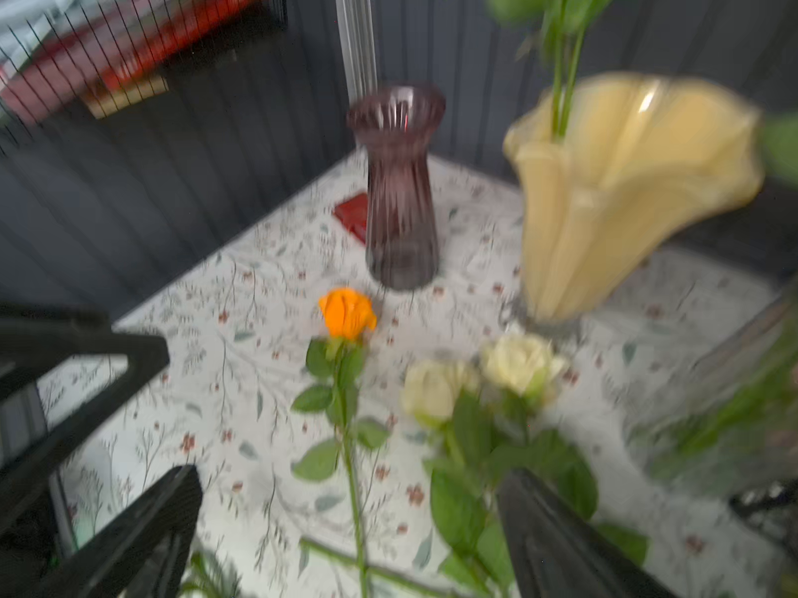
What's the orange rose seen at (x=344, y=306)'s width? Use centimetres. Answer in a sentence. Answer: The orange rose seen at (x=344, y=306) is roughly 5.7 cm across.
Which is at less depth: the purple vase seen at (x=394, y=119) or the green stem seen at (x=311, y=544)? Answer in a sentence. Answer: Weighing the purple vase seen at (x=394, y=119) against the green stem seen at (x=311, y=544) for camera distance, the nearer is the green stem.
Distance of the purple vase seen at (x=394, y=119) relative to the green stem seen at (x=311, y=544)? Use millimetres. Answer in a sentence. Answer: The distance of the green stem seen at (x=311, y=544) from the purple vase seen at (x=394, y=119) is about 394 mm.
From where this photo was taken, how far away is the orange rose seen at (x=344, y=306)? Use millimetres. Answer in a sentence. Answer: The camera sees the orange rose seen at (x=344, y=306) at a depth of 394 mm.
